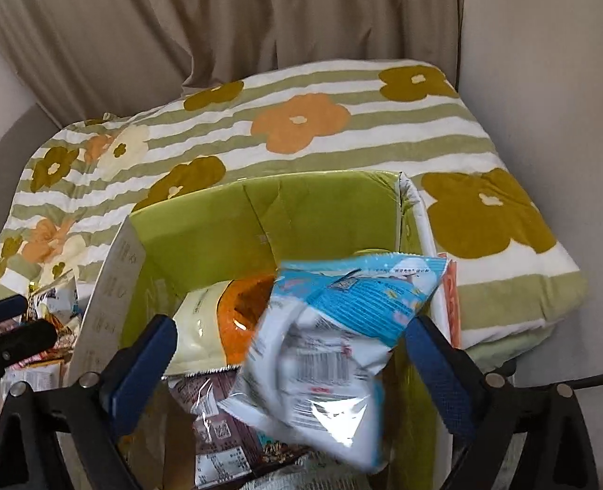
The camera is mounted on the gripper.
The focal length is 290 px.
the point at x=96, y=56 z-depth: 94 cm
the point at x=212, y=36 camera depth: 93 cm
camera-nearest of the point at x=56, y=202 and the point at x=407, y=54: the point at x=56, y=202
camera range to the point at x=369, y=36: 97 cm
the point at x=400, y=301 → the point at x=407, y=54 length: 127 cm
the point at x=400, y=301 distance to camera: 13 cm
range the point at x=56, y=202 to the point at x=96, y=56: 80 cm
